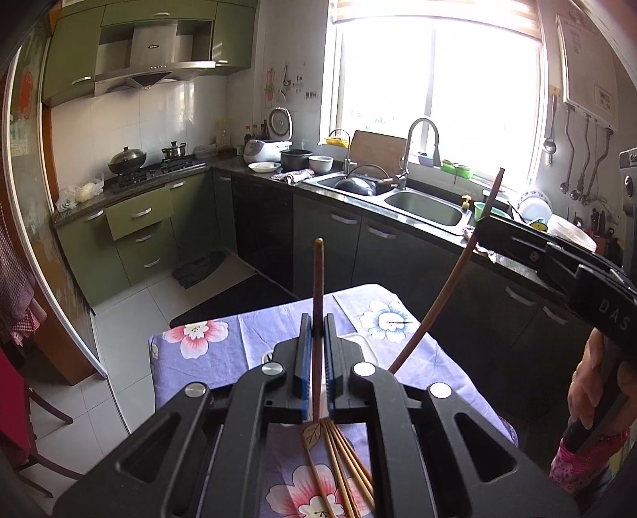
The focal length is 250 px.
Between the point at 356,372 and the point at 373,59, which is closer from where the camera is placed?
the point at 356,372

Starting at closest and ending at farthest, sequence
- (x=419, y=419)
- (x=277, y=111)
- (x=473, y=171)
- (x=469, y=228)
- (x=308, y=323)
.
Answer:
(x=419, y=419)
(x=308, y=323)
(x=469, y=228)
(x=473, y=171)
(x=277, y=111)

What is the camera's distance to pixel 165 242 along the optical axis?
1.578 meters

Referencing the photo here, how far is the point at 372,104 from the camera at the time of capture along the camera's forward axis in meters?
1.367

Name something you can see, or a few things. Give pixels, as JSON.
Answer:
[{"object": "dark brown chopstick", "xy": [317, 318]}]

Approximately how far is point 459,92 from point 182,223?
2.047m

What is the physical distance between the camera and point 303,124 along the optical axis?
5.327 feet

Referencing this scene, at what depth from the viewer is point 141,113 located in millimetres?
1362

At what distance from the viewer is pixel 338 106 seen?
1.532 meters

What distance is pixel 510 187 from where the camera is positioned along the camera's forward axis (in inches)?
39.91

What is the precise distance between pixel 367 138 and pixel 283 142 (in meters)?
0.579

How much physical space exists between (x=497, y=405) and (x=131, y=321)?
7.341 feet

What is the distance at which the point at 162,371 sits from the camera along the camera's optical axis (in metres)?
0.392

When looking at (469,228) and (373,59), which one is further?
(373,59)

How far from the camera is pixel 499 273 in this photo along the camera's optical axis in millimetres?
665

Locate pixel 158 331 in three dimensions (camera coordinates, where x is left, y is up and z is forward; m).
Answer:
(1.006, -0.443, 1.281)

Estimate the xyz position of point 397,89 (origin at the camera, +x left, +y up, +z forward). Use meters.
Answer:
(-0.514, 1.084, 1.207)

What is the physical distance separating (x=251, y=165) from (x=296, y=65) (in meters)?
0.927
